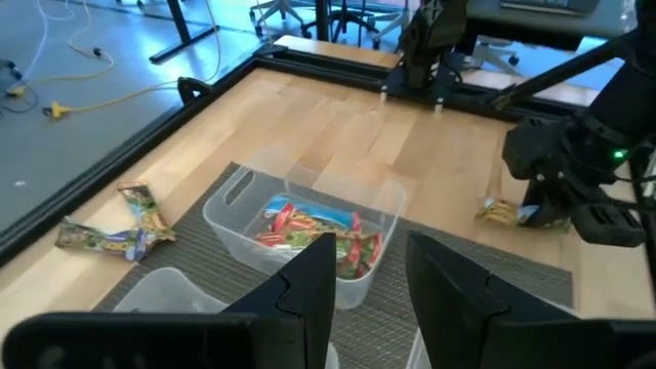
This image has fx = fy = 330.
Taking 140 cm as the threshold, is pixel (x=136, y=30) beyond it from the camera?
Yes.
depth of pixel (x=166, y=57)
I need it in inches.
111.1
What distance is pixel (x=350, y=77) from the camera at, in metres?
0.683
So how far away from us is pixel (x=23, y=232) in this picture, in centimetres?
43.0
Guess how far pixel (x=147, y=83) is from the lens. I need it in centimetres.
252.1
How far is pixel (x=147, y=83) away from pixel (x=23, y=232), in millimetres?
2474
